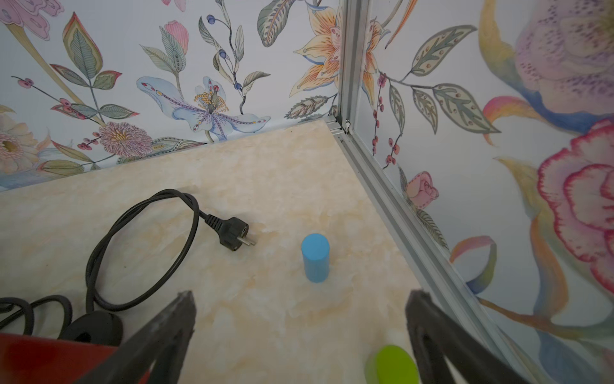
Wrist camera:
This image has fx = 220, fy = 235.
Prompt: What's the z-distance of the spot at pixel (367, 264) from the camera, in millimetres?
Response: 266 mm

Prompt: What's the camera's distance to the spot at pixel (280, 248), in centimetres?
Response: 28.8 cm

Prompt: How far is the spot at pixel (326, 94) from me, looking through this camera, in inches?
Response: 18.9 in

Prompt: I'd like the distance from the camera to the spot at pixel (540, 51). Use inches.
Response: 6.5 in

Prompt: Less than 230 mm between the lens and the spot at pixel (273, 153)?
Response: Nope

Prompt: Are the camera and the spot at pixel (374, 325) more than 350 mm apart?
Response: Nope

